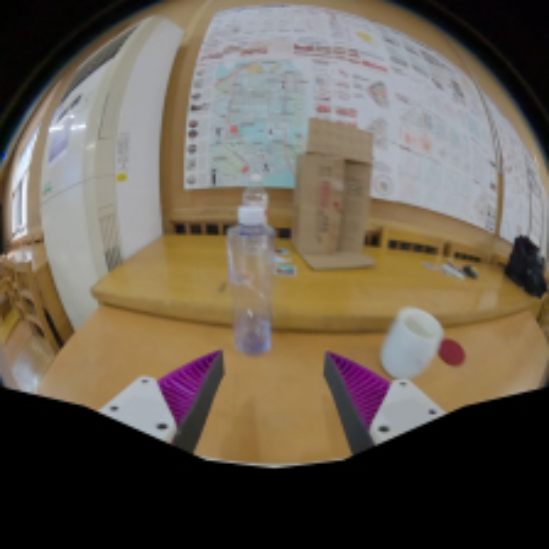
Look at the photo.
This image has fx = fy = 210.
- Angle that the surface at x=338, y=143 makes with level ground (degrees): 89
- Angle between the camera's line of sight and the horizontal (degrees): 27
